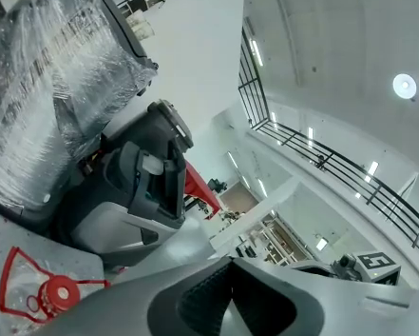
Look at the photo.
delta depth the point at (196, 127) vs the point at (138, 179)? Use a full sentence.
The camera's distance to the point at (196, 127) is greater than its distance to the point at (138, 179) by 1.63 m.
I need to know if the point at (304, 100) is closer than 8 m to the camera. Write 1 for yes and 0 for no.
1
From this vantage point, how far off is the point at (198, 233)? Use a full sentence.
By my estimate, the point at (198, 233) is 2.74 m from the camera.
How far is the point at (352, 187) from where the picture was taken? Use a full sentence.
The depth at the point at (352, 187) is 2.11 m.
Let me know the depth of the point at (336, 183). Use a full sentence.
The distance between the lens and the point at (336, 183) is 2.18 m.
Depth estimate for the point at (360, 193), please. Use a full sentence.
From the lens, the point at (360, 193) is about 1.94 m away.
Between the point at (196, 127) and the point at (304, 100), what's the distance? Use a full sentence.
From the point at (196, 127) to the point at (304, 100) it is 4.49 m.
